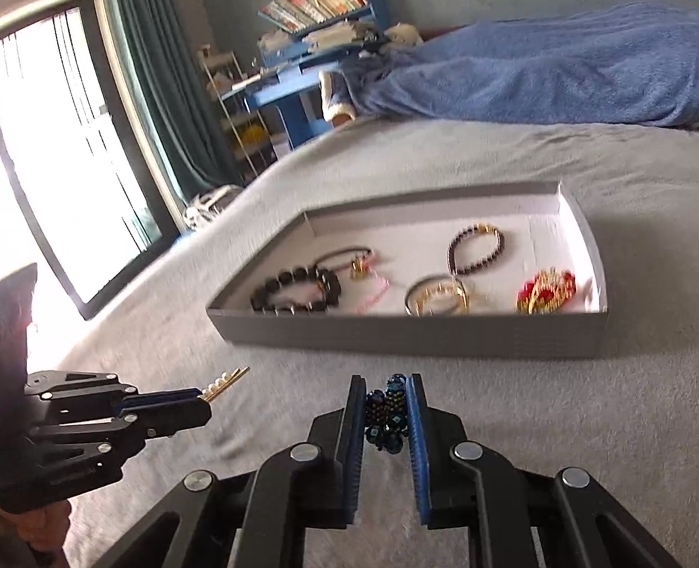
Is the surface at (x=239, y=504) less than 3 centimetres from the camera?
no
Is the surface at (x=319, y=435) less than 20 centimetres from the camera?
yes
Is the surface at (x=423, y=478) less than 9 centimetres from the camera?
yes
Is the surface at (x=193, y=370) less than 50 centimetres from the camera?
yes
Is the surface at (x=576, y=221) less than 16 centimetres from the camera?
no
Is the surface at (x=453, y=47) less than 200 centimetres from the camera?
yes
